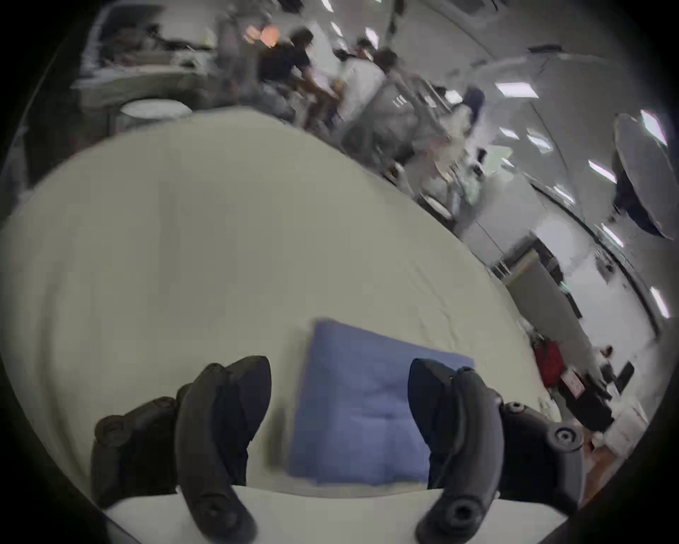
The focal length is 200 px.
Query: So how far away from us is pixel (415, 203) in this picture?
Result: The camera is separated from pixel (415, 203) by 1.011 m.
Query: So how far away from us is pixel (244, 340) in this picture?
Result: The camera is separated from pixel (244, 340) by 0.165 m.
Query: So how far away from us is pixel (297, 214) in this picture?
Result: The camera is separated from pixel (297, 214) by 0.340 m.
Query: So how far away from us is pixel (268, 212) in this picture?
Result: The camera is separated from pixel (268, 212) by 0.302 m.
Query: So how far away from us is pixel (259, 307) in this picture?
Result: The camera is separated from pixel (259, 307) by 0.197 m.
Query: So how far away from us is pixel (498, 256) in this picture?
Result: The camera is separated from pixel (498, 256) by 2.962 m.
